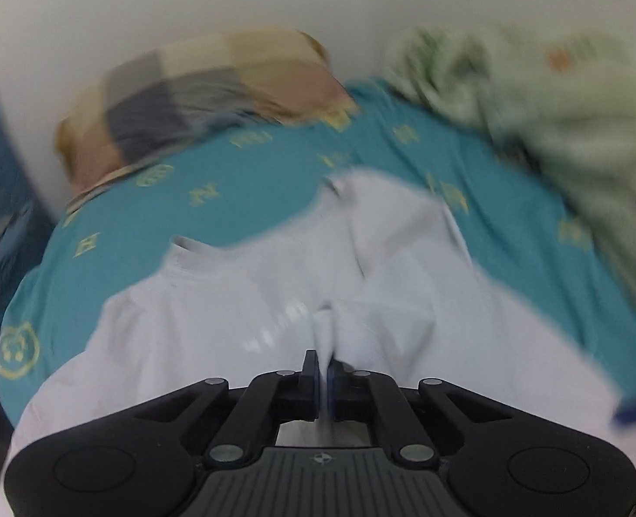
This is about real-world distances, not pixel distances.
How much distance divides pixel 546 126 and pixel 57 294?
0.658 meters

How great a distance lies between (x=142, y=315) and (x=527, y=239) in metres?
0.383

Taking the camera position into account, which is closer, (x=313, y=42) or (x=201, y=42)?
(x=201, y=42)

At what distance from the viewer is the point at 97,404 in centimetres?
17.5

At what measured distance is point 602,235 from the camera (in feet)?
0.865

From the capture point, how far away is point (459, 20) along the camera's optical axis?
720 millimetres

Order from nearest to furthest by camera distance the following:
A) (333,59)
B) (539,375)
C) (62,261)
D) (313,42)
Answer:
(539,375)
(62,261)
(313,42)
(333,59)

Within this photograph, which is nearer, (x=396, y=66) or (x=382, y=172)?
(x=382, y=172)

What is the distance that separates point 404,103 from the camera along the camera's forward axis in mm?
626

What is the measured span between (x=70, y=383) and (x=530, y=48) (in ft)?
2.113

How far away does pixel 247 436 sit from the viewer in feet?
0.207

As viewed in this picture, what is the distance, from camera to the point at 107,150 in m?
0.581

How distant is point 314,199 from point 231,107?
18.01 inches

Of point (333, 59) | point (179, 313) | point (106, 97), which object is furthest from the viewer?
point (333, 59)

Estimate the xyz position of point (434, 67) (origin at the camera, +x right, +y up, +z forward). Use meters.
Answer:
(0.234, 0.396, 0.555)

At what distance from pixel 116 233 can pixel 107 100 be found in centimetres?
45.6

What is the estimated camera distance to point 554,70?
0.281m

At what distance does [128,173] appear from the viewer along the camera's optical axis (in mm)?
570

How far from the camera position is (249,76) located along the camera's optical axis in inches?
27.40

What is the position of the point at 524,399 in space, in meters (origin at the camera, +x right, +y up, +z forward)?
(0.117, -0.077, 0.145)

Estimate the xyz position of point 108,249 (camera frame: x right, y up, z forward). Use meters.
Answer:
(-0.280, 0.017, 0.373)

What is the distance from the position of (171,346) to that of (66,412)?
105mm

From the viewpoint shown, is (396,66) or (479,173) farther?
(396,66)
